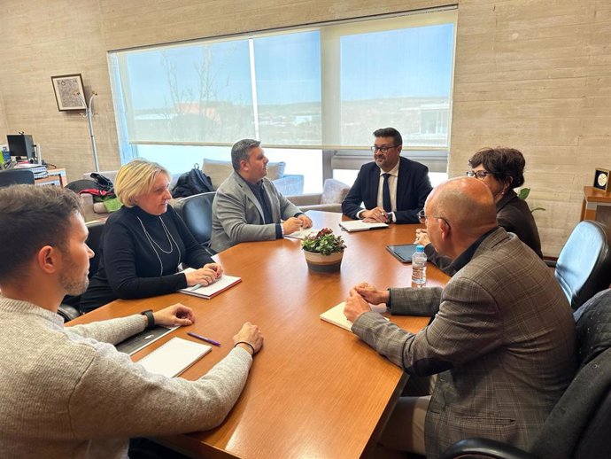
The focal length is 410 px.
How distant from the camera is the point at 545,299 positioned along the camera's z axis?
1.04 meters

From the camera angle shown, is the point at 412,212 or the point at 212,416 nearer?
the point at 212,416

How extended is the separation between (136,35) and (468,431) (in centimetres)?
571

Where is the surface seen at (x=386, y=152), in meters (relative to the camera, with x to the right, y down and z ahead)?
(0.58, -0.54, 2.89)

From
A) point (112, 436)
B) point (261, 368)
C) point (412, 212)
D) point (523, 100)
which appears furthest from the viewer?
point (523, 100)

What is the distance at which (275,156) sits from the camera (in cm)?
500

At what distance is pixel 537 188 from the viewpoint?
3561 mm

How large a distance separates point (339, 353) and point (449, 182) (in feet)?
1.95

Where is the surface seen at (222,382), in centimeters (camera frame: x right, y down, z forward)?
(-20, 37, 99)

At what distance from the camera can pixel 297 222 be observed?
7.99ft

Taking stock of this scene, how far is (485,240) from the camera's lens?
3.66 ft

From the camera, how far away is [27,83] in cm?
641

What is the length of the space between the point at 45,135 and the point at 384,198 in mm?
6003

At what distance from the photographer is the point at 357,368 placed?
1.14 metres

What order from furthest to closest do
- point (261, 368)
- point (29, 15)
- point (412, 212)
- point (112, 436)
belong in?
point (29, 15) → point (412, 212) → point (261, 368) → point (112, 436)

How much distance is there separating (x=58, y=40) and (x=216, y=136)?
2982 mm

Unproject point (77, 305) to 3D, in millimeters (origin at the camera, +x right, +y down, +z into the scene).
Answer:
(-1055, 350, 1883)

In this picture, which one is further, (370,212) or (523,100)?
(523,100)

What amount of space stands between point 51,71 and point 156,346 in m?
6.46

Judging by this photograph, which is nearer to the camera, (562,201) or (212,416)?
(212,416)

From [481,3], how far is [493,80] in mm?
635

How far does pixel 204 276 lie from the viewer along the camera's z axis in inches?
66.7

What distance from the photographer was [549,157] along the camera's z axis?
11.3 feet
